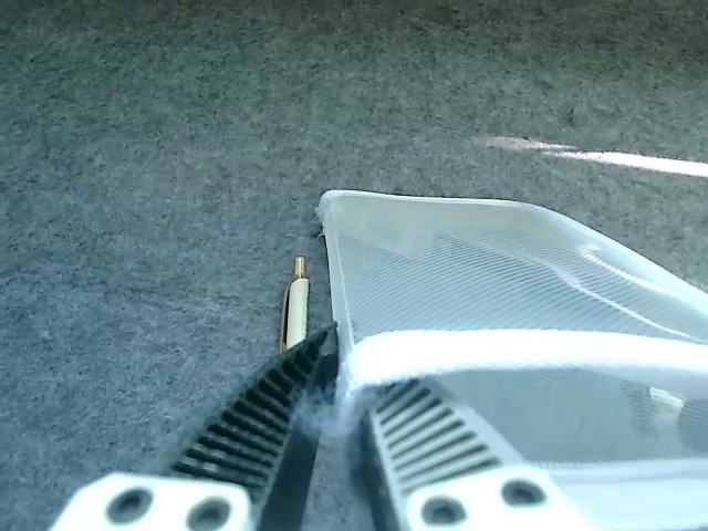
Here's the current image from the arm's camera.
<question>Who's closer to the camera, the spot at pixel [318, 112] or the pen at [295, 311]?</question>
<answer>The pen at [295, 311].</answer>
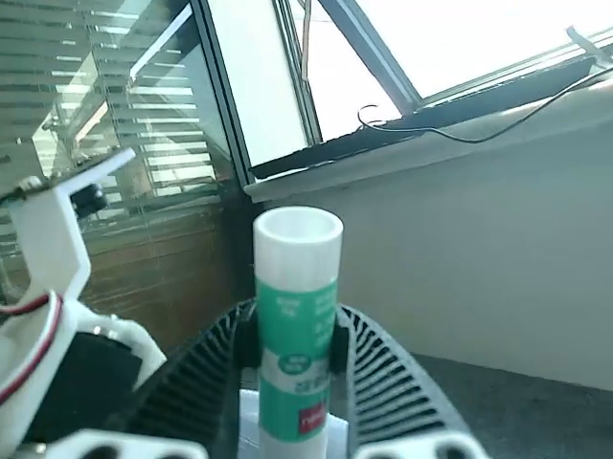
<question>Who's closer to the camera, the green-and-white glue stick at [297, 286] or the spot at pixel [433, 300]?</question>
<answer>The green-and-white glue stick at [297, 286].</answer>
